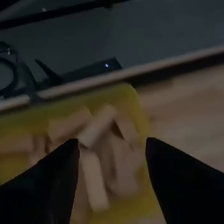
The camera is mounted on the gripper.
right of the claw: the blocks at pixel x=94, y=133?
No
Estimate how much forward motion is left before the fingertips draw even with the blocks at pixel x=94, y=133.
18.7 centimetres
